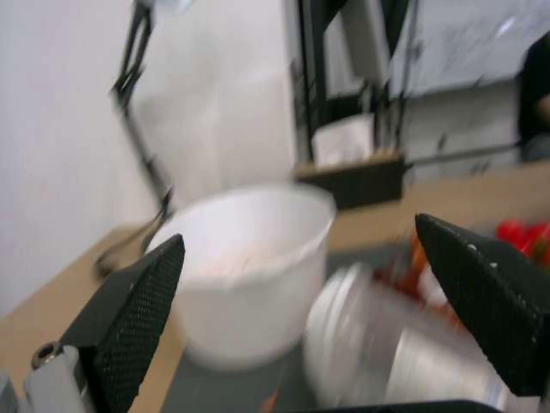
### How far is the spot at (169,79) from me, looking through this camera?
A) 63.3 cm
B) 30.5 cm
A

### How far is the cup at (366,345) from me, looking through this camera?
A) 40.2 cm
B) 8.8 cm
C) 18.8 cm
C

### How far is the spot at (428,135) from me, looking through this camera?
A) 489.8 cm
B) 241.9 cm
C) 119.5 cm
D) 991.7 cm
B

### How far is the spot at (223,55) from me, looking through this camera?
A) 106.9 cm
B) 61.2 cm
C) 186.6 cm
B

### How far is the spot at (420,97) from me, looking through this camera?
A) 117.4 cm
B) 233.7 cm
B

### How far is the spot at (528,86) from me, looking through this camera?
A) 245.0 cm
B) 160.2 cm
B

